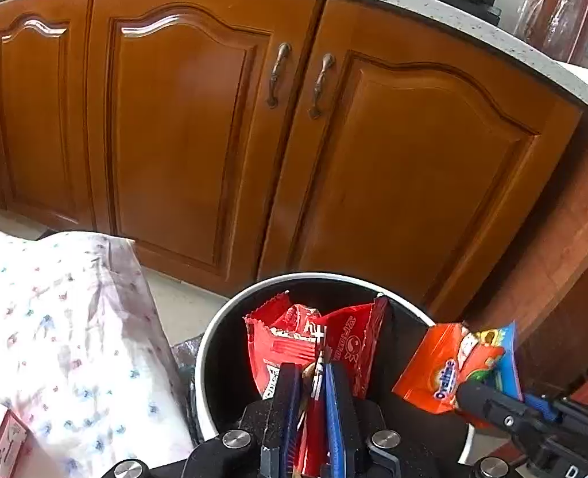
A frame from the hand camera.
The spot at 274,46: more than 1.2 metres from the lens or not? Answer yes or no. no
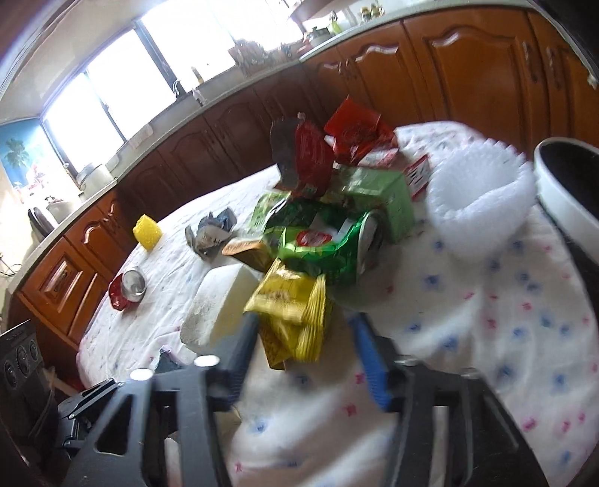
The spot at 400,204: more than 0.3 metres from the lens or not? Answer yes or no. no
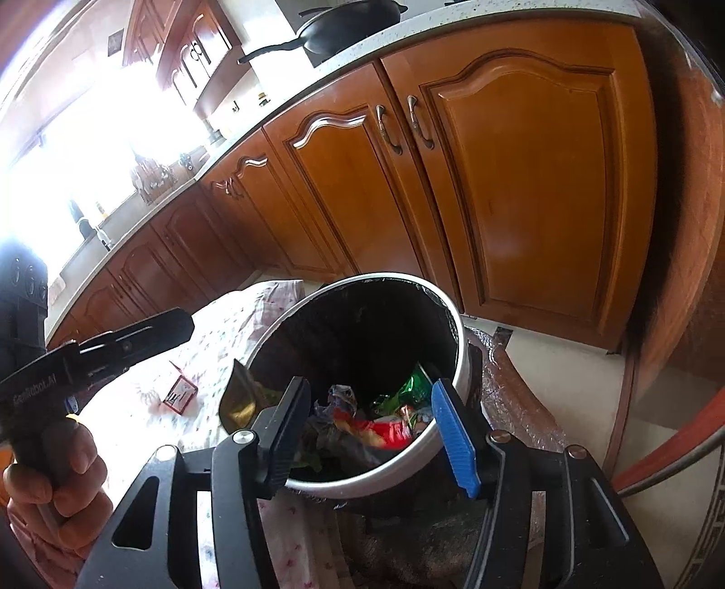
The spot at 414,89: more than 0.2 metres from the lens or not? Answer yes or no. yes
